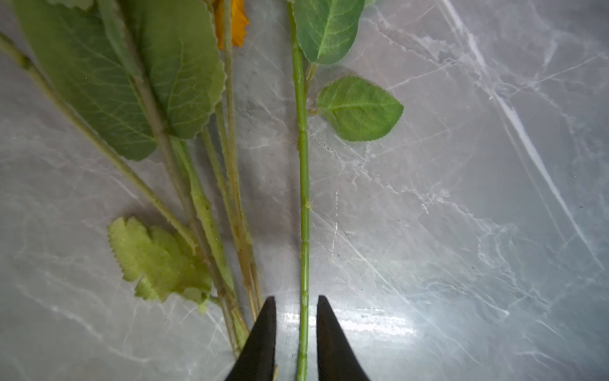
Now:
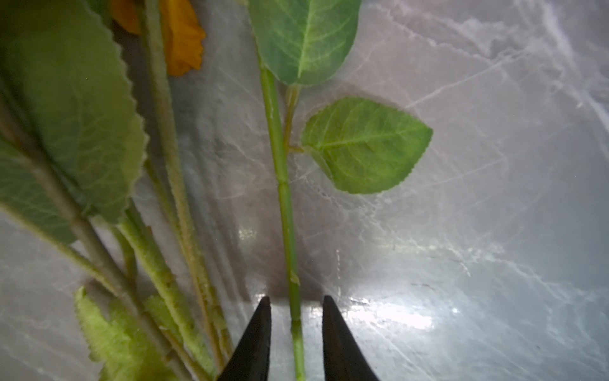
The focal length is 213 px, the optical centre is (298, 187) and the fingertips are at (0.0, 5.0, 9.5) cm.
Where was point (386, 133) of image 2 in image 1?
[374, 103]
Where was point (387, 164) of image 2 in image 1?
[374, 123]
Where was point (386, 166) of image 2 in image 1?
[374, 124]
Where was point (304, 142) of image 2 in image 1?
[319, 104]
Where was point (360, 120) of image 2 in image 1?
[357, 92]
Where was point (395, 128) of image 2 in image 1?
[380, 101]
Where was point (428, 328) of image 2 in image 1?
[400, 255]
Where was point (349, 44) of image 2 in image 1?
[351, 40]
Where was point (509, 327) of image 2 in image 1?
[454, 253]
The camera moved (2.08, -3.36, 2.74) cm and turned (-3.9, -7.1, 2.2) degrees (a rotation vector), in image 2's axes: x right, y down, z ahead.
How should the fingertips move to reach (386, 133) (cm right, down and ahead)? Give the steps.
Same point in image 1: (374, 103)
Lens distortion: small
With the camera's turn undone = (374, 103) rotated by (3.9, 7.1, -2.2) degrees = (404, 77)
Shift in y = 77 - 133 = -56 px
Pixels from centre = 77 - 187 = -110 px
Depth = (focal length · move down - pixels from centre · move ahead) / shift = (213 · (-3.36) - (-110) · 2.74) / (-56) = (-715.68 - (-301.4)) / (-56) = -414.28 / (-56) = 7.4 cm
Right of the camera ≈ 3.1 cm
Down from the camera ≈ -1.7 cm
Offset = (right, down, depth) - fingertips = (3.1, -1.7, 7.4) - (0.0, 5.0, 9.5) = (3.1, -6.7, -2.1) cm
Would closing now pinch that exact spot? no
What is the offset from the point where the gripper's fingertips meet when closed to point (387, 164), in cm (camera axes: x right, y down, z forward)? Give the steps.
Same point in image 1: (374, 123)
Lens distortion: small
With the camera's turn undone = (374, 123) rotated by (3.9, 7.1, -2.2) degrees = (405, 99)
Shift in y = 99 - 164 = -65 px
Pixels from centre = 99 - 187 = -88 px
Depth = (focal length · move down - pixels from centre · move ahead) / shift = (213 · (-3.36) - (-88) · 2.74) / (-65) = (-715.68 - (-241.12)) / (-65) = -474.56 / (-65) = 7.3 cm
Right of the camera = (x - centre x) · depth / focal length = (387 - 298) · 7.3 / 213 = 3.1 cm
Down from the camera = (y - centre y) · depth / focal length = (164 - 187) · 7.3 / 213 = -0.8 cm
Offset = (right, down, depth) - fingertips = (3.1, -0.8, 7.3) - (0.0, 5.0, 9.5) = (3.1, -5.8, -2.2) cm
Would closing now pinch that exact spot? no
